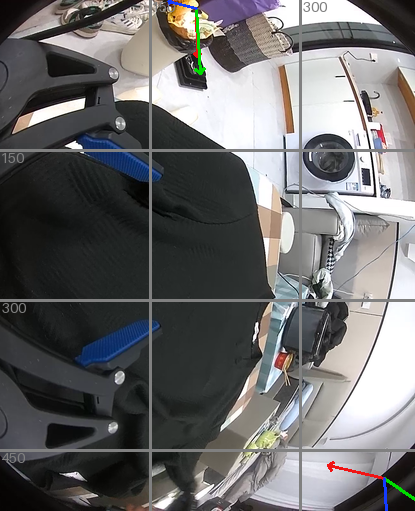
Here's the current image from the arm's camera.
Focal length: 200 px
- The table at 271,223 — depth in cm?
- About 48.3 centimeters.
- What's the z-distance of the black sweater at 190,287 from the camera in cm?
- About 25.5 centimeters.
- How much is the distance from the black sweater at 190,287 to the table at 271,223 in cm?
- About 31.0 centimeters.
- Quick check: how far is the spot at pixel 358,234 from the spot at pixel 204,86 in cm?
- About 190.6 centimeters.
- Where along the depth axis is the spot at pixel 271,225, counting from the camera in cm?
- About 48.7 centimeters.
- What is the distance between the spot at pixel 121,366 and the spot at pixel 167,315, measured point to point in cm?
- About 16.0 centimeters.
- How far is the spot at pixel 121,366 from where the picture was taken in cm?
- About 7.2 centimeters.
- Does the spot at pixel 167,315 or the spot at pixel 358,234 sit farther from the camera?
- The spot at pixel 358,234.
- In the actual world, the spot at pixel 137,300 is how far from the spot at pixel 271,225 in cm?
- About 39.1 centimeters.
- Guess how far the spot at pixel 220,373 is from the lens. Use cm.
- About 33.1 centimeters.
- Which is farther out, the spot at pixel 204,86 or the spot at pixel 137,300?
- The spot at pixel 204,86.
